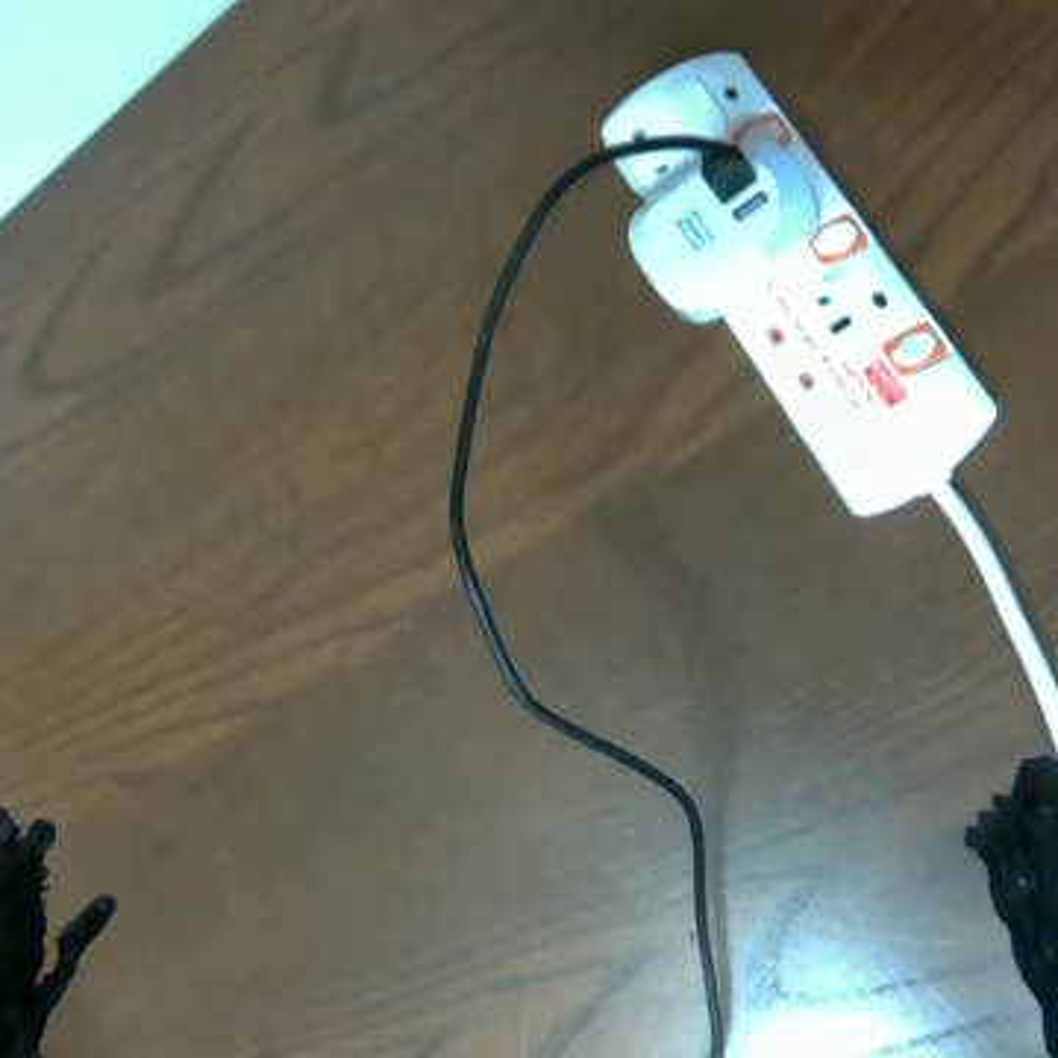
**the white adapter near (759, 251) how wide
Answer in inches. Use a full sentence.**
Width-wise, the white adapter near (759, 251) comes in at 2.6 in.

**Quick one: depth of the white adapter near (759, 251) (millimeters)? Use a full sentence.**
The z-distance from the camera to the white adapter near (759, 251) is 363 mm.

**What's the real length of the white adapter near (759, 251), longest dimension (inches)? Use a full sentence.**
Along its longest axis, the white adapter near (759, 251) measures 8.2 in.

